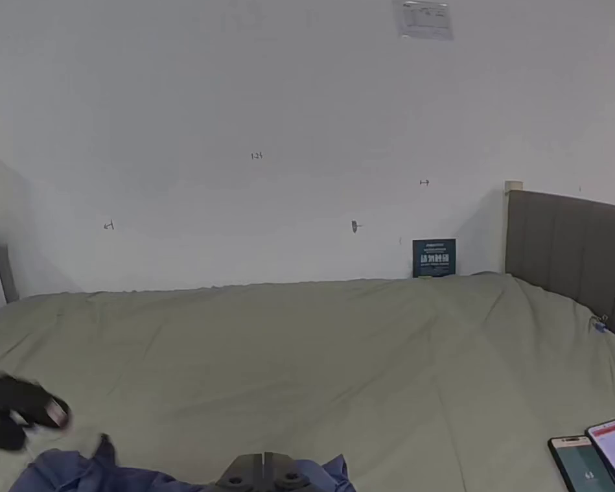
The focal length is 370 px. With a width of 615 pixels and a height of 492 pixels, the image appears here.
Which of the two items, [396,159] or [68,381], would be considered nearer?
[68,381]

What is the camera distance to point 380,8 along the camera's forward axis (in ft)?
4.03

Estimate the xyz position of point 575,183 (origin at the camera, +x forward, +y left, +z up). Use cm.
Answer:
(131.8, -114.9, 30.8)

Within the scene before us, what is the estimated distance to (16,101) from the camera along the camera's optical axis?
1.26 meters

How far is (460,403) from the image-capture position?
0.54 m

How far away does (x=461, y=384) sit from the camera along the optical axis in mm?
590

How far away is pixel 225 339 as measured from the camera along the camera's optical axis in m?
0.83

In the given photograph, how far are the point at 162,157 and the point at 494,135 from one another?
50.27 inches

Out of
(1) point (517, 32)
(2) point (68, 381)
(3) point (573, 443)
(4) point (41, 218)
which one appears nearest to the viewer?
(3) point (573, 443)

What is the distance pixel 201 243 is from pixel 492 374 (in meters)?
1.11

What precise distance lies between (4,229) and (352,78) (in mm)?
1686

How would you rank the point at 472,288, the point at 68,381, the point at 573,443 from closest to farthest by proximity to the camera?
1. the point at 573,443
2. the point at 68,381
3. the point at 472,288

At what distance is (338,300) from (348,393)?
19.82 inches

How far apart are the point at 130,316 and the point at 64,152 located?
0.85m

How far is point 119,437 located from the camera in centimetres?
46.6

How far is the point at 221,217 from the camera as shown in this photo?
136.4cm

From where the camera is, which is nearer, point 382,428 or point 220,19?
point 382,428

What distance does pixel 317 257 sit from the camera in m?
1.39

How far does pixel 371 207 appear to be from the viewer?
135.9 centimetres

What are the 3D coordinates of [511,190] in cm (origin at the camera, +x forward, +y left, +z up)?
(126.1, -76.7, 22.9)

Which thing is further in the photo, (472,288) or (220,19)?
(220,19)

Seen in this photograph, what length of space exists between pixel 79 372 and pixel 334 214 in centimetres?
99.6

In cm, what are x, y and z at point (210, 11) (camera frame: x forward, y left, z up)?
(122.6, 34.0, 92.1)
